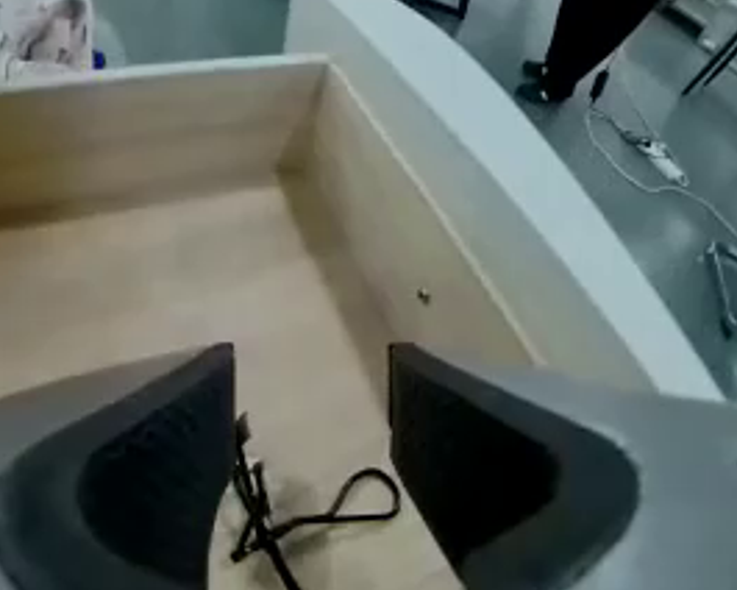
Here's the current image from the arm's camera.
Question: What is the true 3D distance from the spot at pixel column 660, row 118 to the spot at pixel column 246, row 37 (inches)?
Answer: Approximately 86.9 inches

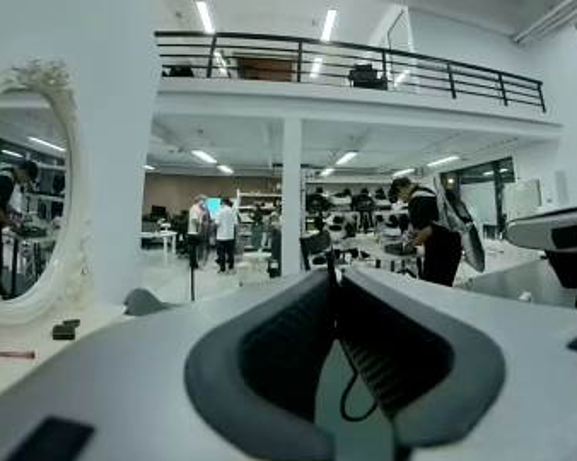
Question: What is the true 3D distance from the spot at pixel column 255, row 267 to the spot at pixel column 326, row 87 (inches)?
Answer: Approximately 139.3 inches

